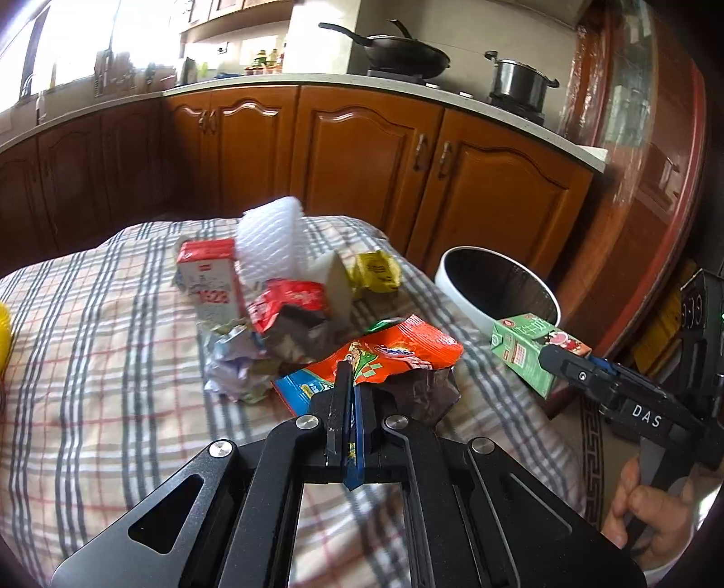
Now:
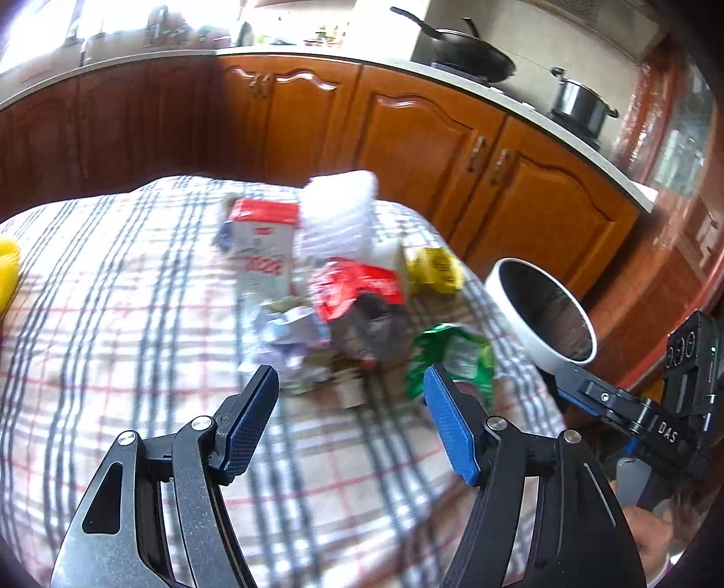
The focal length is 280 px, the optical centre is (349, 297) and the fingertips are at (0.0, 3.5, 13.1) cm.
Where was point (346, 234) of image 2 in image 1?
[276, 257]
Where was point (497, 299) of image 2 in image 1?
[444, 288]
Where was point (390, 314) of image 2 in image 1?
[327, 321]
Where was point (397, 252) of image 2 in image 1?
[332, 263]
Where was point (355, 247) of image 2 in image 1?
[285, 267]
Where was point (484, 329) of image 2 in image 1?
[432, 318]
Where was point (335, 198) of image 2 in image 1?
[262, 228]
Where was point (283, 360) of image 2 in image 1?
[237, 374]
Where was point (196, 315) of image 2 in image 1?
[166, 348]
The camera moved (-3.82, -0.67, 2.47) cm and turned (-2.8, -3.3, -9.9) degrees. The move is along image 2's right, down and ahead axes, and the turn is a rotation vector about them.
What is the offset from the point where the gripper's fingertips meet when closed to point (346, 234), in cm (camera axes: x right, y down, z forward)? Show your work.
Same point in image 1: (276, 257)
Lens distortion: small
With the camera's turn undone = (276, 257) rotated by (2.8, 3.3, 9.9) degrees = (301, 233)
Shift in x = 301 − 346 = -45 px
Pixels from centre = 301 − 349 = -48 px
Depth = (focal length × move right − pixels from centre × move ahead) ÷ shift = (280 × (-3.82) − (-48) × 2.47) ÷ (-45) = (-1069.6 − (-118.56)) ÷ (-45) = -951.04 ÷ (-45) = 21.1 cm
Right of the camera = (x − centre x) × depth ÷ focal length = (346 − 349) × 21.1 ÷ 280 = -0.2 cm
Down from the camera = (y − centre y) × depth ÷ focal length = (234 − 297) × 21.1 ÷ 280 = -4.7 cm
Offset = (right, down, depth) − fingertips = (-0.2, -4.7, 21.1) − (0.0, 3.5, 13.1) = (-0.2, -8.2, 8.0) cm
Would closing now pinch that exact spot? no
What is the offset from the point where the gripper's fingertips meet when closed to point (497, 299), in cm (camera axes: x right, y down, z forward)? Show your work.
Same point in image 1: (444, 288)
Lens distortion: too large to triangulate
Estimated depth ≈ 30.6 cm
Right of the camera ≈ 18.1 cm
Down from the camera ≈ 0.3 cm
Offset = (right, down, depth) − fingertips = (18.1, 0.3, 30.6) − (0.0, 3.5, 13.1) = (18.1, -3.2, 17.5) cm
Would closing now pinch that exact spot? no
